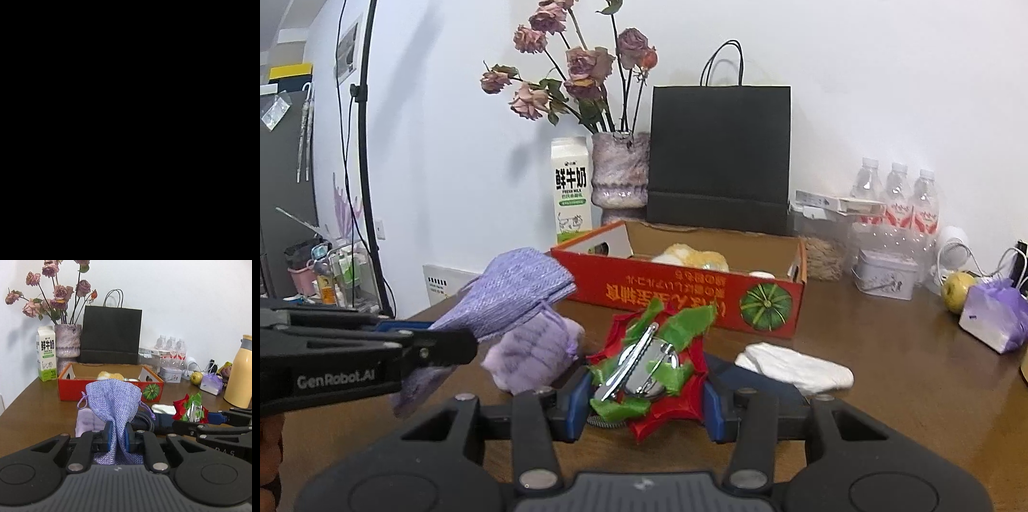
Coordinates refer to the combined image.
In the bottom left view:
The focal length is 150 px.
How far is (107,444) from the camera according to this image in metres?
0.088

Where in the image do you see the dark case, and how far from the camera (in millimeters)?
(162, 422), 315 millimeters

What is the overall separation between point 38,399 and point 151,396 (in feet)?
1.210

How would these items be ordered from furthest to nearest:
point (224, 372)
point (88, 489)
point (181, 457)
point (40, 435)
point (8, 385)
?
point (224, 372) > point (8, 385) > point (40, 435) > point (181, 457) > point (88, 489)

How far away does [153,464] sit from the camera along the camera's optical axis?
0.060 m

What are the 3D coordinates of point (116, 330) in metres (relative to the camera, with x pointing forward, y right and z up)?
(0.592, -0.038, 0.239)

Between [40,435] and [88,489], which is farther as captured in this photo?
[40,435]

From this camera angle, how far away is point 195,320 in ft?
2.451

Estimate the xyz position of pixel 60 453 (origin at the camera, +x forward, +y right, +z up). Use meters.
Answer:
(0.068, -0.036, -0.037)

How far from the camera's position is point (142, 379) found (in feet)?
2.080

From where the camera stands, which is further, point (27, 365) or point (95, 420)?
point (27, 365)

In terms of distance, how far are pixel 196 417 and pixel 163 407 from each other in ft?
0.722

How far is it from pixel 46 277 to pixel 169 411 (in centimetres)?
84.2

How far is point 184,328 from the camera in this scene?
2.479 feet

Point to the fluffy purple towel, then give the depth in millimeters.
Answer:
[88, 422], 254 millimeters

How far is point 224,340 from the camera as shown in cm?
83.1

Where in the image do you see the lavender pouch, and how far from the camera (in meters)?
(113, 400), 0.171 meters

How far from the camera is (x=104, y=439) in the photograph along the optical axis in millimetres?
92

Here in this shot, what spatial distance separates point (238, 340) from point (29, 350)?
56.58 inches

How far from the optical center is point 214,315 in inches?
29.59
